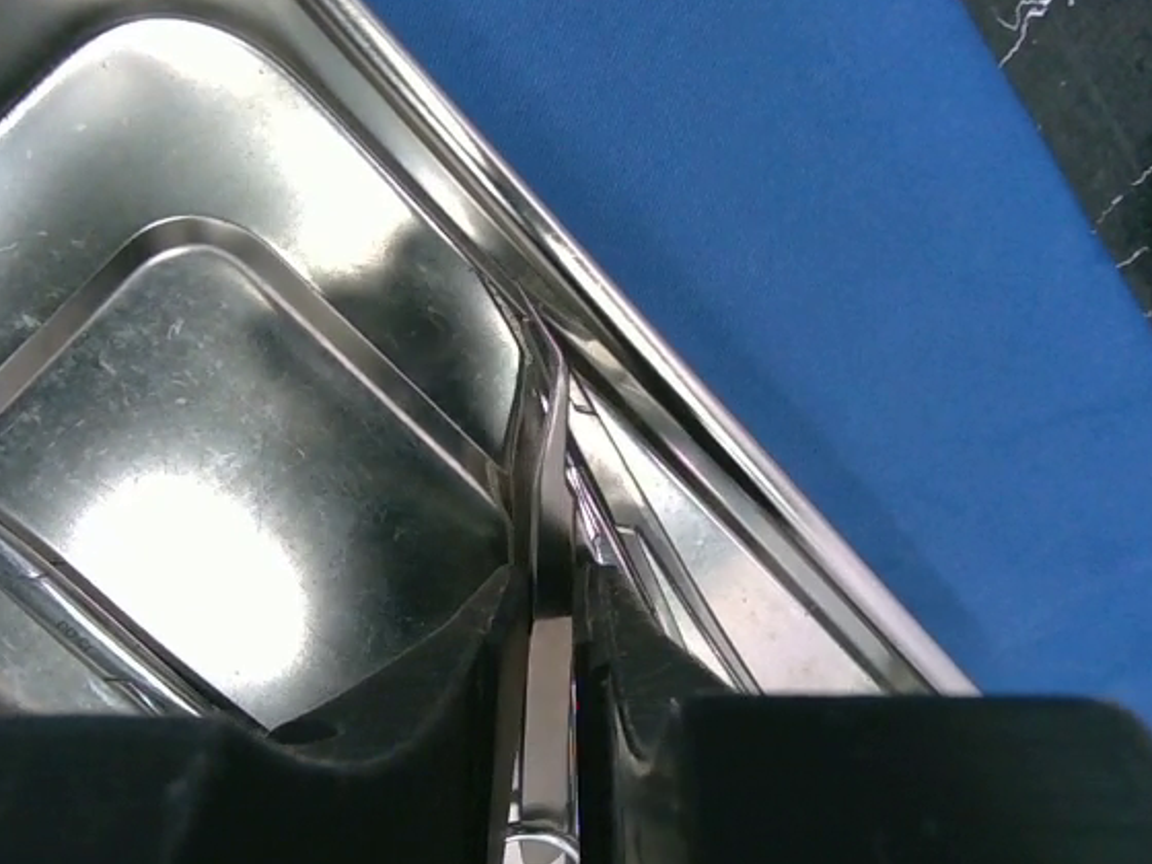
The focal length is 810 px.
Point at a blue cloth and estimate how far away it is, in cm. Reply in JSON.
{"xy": [813, 180], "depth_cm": 15.3}
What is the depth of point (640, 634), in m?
0.10
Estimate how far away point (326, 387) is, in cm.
14.4
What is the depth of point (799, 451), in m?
0.17
